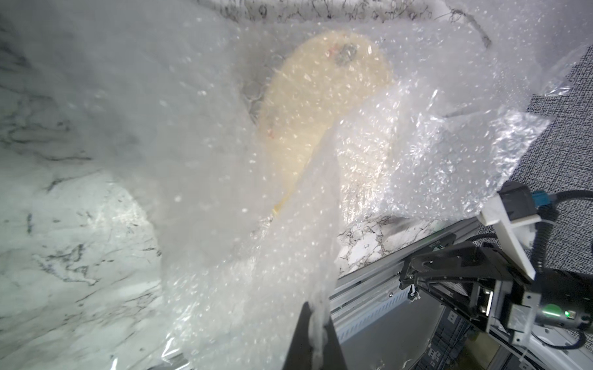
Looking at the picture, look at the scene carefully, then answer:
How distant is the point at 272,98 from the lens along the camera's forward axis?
0.154m

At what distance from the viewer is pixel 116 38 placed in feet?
0.357

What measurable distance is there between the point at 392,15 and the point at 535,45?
1.283 ft

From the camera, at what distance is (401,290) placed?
415 millimetres

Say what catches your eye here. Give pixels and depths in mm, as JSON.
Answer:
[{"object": "cream plate", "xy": [315, 101], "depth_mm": 170}]

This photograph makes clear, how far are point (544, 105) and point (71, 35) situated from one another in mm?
810

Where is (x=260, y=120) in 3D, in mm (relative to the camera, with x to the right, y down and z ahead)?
(-24, -42, 154)

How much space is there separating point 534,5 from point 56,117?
55.6 centimetres

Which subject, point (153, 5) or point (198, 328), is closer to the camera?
point (153, 5)

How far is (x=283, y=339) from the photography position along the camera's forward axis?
0.073 metres

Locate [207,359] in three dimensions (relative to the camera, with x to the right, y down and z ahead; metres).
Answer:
(-0.081, 0.150, 0.204)

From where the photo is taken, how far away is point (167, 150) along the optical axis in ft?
0.436

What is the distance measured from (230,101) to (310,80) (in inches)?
2.41

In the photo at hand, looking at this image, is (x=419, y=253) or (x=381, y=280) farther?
(x=419, y=253)

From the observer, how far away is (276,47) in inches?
5.73

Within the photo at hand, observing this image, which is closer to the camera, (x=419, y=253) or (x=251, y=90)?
(x=251, y=90)

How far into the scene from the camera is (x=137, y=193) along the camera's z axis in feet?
0.437

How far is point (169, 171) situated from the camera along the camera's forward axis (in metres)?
0.137
